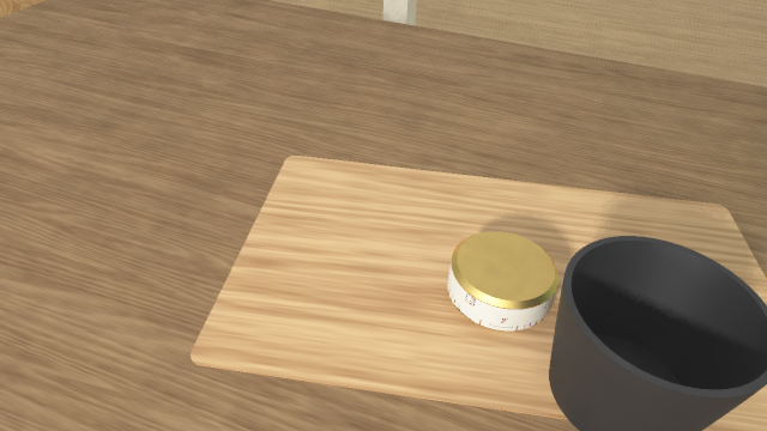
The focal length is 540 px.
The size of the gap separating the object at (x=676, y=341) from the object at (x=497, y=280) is 1.8 centimeters.
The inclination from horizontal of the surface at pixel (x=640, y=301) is 82°.
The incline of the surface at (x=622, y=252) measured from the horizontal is 83°.
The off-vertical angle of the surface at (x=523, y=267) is 90°.
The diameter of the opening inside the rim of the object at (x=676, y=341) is 11.4 centimeters.
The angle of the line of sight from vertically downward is 50°.
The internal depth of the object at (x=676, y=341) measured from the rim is 8.8 centimeters.
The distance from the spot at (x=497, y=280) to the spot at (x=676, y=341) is 13.2 centimeters.
